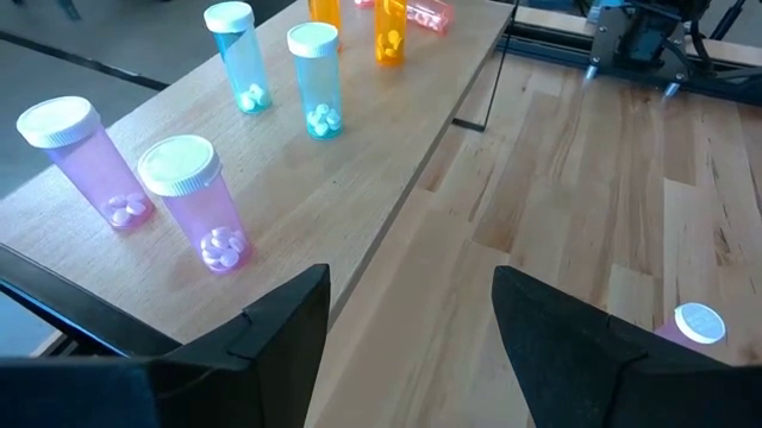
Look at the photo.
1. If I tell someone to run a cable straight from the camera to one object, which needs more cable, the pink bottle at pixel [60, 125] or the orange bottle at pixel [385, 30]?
The orange bottle
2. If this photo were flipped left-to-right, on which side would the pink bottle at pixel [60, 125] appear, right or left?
Right
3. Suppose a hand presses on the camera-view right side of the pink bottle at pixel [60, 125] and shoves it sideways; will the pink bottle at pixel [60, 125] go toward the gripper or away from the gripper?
Away from the gripper
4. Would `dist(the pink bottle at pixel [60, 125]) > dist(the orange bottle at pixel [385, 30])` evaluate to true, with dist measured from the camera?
No
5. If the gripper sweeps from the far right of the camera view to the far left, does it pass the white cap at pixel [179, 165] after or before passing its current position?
After
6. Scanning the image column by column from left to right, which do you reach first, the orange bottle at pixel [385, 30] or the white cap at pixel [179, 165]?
The white cap
